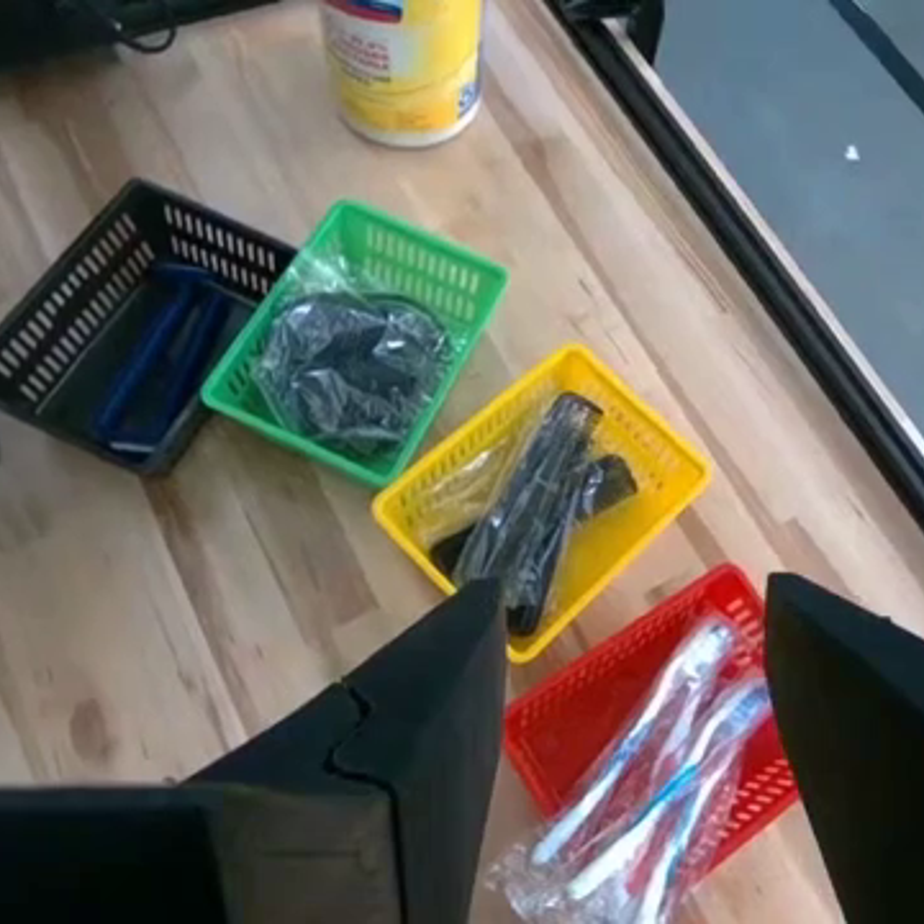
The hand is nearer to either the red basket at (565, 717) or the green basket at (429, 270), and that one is the red basket.
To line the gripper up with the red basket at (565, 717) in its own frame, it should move 1.1 cm left and 22.9 cm down.
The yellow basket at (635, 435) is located 37.4 cm from the end effector's fingertips.
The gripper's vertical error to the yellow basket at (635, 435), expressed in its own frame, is 9.8 cm down.
